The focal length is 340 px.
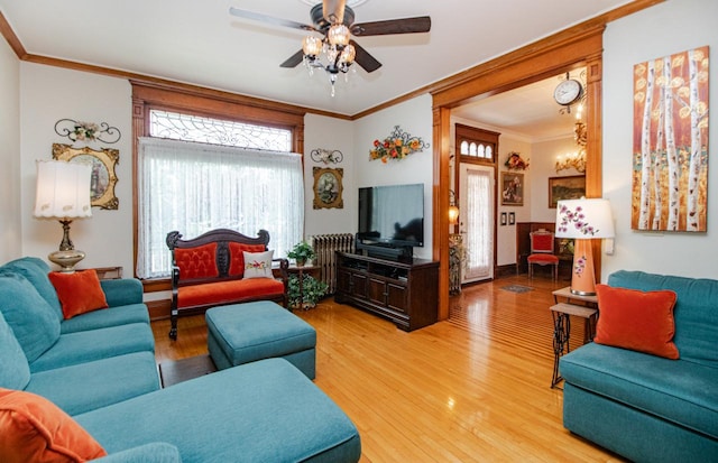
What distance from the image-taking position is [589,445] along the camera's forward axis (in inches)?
79.3

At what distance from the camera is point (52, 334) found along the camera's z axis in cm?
212

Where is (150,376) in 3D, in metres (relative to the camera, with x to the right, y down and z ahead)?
(-1.11, 0.77, 1.82)

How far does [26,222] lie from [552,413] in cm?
506

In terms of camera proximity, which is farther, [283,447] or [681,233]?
[681,233]

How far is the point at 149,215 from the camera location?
4.12 metres

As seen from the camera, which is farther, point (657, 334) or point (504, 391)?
point (504, 391)

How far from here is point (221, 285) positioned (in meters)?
4.00

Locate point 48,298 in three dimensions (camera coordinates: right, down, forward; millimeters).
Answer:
(-2189, 475, 2420)

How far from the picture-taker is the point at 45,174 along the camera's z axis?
10.0 feet

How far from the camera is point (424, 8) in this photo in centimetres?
266

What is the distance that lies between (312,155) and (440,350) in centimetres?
345

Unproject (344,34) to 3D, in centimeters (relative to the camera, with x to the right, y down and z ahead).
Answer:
(-8, -114, 197)

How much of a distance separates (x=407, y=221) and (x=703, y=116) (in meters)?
2.76

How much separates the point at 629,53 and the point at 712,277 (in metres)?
1.72

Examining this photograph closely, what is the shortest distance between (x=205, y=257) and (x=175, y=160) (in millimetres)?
1260

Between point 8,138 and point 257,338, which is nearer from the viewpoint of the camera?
point 257,338

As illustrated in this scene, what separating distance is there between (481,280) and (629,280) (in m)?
4.28

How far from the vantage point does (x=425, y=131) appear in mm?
4402

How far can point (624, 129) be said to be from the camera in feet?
8.66

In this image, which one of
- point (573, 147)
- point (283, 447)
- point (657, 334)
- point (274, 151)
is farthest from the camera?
point (573, 147)

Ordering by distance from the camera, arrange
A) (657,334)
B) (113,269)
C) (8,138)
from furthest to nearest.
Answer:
(113,269) → (8,138) → (657,334)

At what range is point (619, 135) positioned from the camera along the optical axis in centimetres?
267
